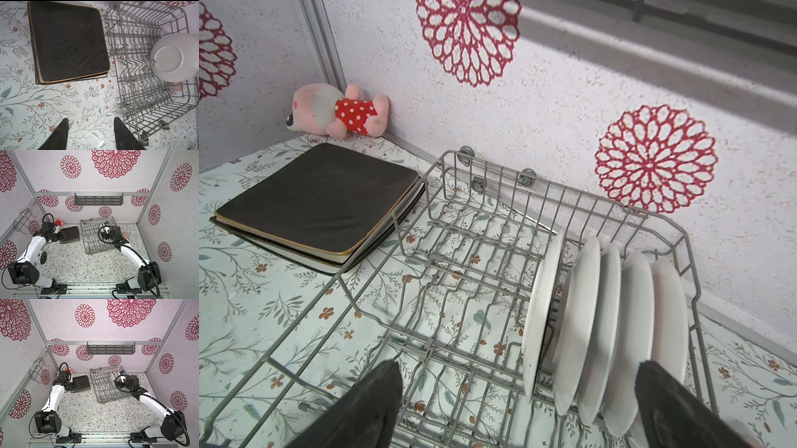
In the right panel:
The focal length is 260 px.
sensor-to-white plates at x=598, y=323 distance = 8.8 in.
